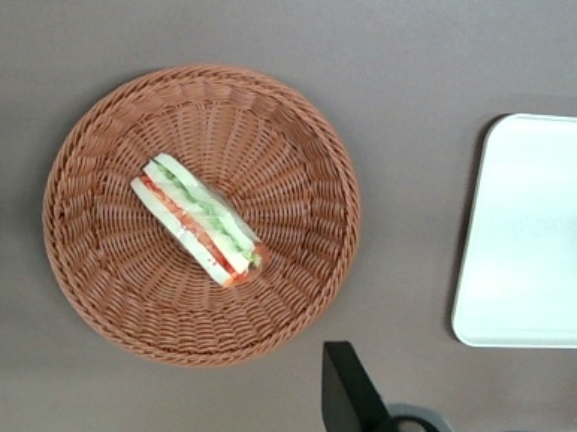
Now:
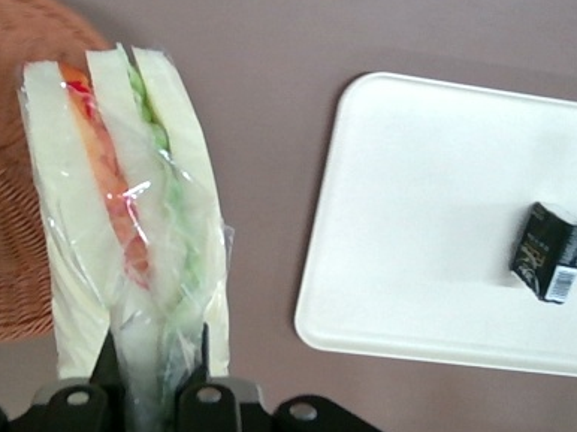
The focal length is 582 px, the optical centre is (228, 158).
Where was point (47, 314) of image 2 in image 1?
[267, 337]
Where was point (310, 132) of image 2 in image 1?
[460, 166]
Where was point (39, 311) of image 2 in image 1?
[258, 335]
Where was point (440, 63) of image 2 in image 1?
[560, 102]
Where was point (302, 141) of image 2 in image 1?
[454, 173]
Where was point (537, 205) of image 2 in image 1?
out of view
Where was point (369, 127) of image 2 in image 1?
[508, 158]
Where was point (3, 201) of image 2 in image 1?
hidden
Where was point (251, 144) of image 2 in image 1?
[414, 180]
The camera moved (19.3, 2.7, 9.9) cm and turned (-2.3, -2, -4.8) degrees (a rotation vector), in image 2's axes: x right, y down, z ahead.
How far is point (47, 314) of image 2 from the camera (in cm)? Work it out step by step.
Match in image 1: (267, 337)
Lens distortion: small
Corrected for the turn = (267, 337) rotated by (2.3, 2, 4.8) degrees = (273, 316)
Parallax in x = 273 - 47 = 226 px
Pixels from centre = 273 - 228 = 45 px
Depth = (focal length * move right - pixels from centre * move ahead) / parallax = (582 * 19.3 - 45 * 9.9) / 226 = (11232.6 - 445.5) / 226 = 10787.1 / 226 = 47.7 cm
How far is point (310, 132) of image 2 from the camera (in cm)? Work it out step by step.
Match in image 1: (460, 166)
Lens distortion: small
Corrected for the turn = (460, 166) rotated by (2.3, 2, 4.8) degrees = (483, 163)
Parallax in x = 483 - 310 = 173 px
Pixels from centre = 483 - 228 = 255 px
Depth = (focal length * move right - pixels from centre * move ahead) / parallax = (582 * 19.3 - 255 * 9.9) / 173 = (11232.6 - 2524.5) / 173 = 8708.1 / 173 = 50.3 cm
